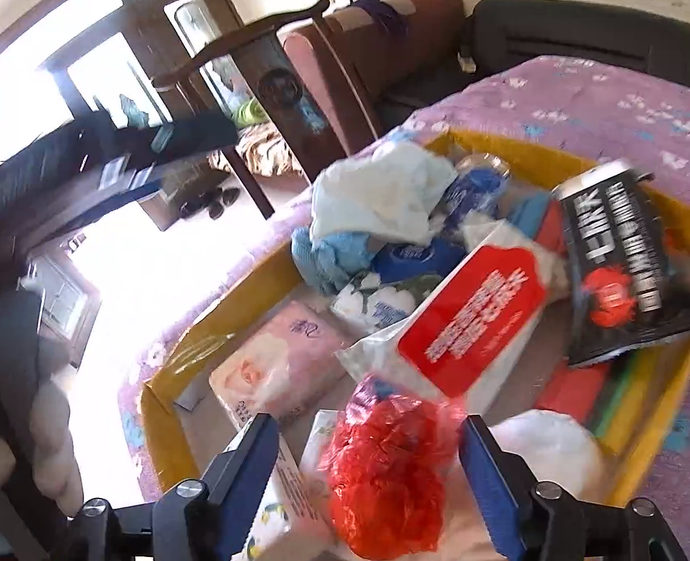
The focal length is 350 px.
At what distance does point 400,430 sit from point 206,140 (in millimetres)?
121

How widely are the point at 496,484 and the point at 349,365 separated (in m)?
0.10

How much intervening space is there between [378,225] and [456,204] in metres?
0.06

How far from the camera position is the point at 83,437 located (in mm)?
1422

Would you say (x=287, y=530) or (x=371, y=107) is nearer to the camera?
(x=287, y=530)

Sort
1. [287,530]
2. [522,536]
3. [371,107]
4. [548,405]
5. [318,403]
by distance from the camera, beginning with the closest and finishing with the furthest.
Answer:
[522,536], [287,530], [548,405], [318,403], [371,107]

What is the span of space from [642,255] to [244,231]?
209.4 cm

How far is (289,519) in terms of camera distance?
99 millimetres

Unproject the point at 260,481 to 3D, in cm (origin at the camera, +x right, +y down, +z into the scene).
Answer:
(-2.7, 6.0, 9.1)

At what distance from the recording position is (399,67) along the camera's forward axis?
1233mm

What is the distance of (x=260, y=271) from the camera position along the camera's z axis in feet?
0.75

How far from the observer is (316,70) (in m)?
1.09

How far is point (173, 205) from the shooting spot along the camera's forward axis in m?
2.73

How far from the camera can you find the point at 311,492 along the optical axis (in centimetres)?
12.5

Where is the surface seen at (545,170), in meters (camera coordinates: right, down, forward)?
(0.145, -0.086, 0.218)

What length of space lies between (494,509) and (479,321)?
0.293 feet

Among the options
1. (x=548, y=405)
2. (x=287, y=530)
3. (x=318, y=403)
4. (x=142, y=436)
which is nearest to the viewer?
(x=287, y=530)

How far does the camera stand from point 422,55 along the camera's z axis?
126.7cm

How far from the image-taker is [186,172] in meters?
2.70

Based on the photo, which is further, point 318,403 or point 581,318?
point 318,403

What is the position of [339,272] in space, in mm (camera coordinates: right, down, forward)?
(-4, -5, 209)

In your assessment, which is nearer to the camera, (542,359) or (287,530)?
(287,530)

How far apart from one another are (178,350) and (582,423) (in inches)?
9.01
